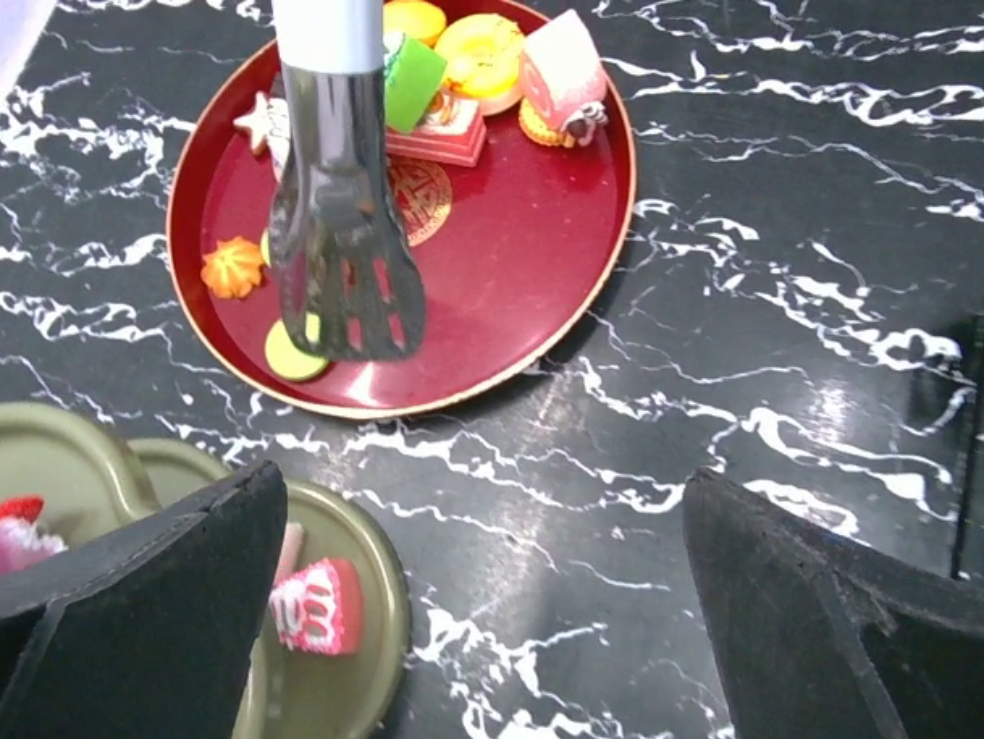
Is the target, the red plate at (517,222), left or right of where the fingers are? right
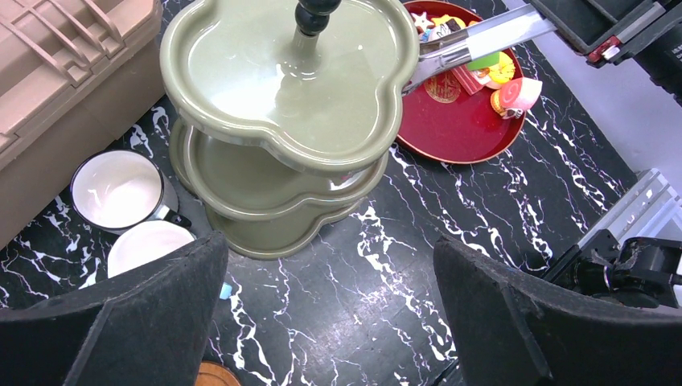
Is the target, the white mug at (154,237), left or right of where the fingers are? left
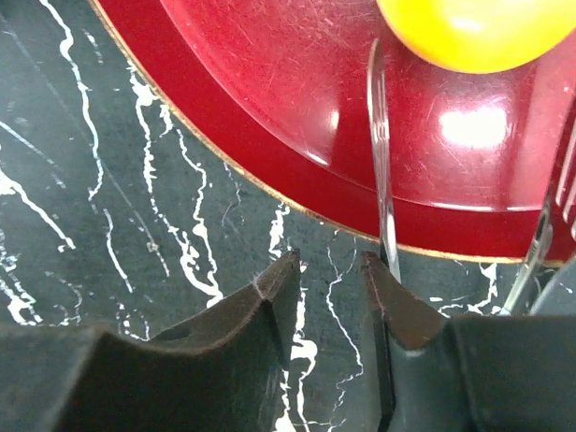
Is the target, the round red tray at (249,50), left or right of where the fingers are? left
